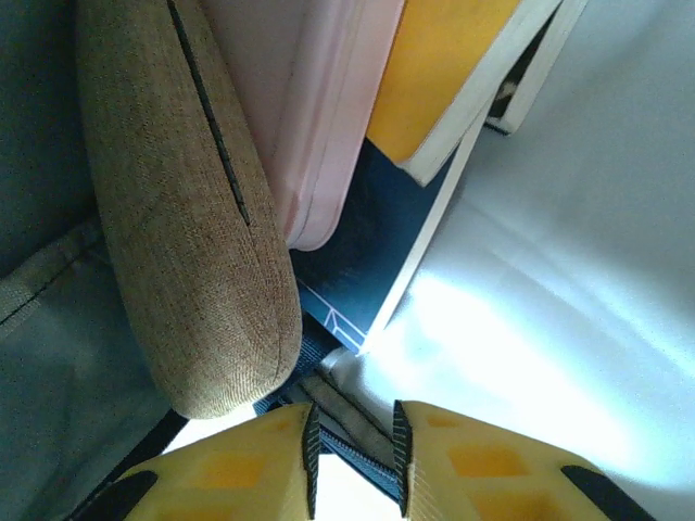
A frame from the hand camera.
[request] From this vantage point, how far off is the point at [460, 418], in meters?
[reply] 0.080m
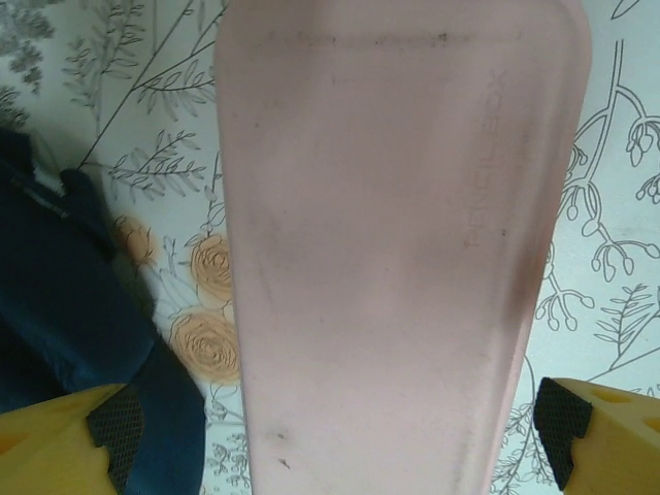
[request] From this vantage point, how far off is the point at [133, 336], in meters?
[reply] 0.154m
